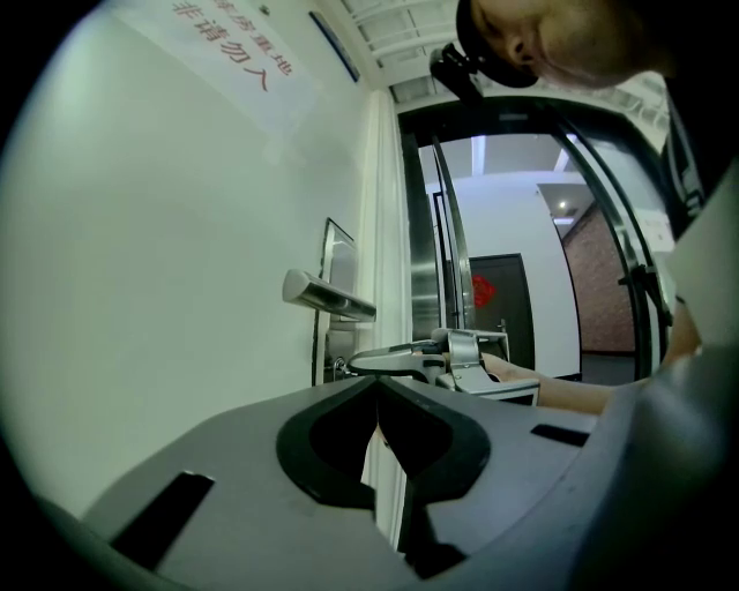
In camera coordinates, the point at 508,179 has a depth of 3.04 metres.
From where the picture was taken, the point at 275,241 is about 0.16 metres away.
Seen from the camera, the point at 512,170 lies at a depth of 2.91 metres.
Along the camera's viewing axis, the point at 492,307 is 3.27 metres out.
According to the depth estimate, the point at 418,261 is 0.66 metres from the camera.
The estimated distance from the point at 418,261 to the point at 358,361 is 0.55 metres.
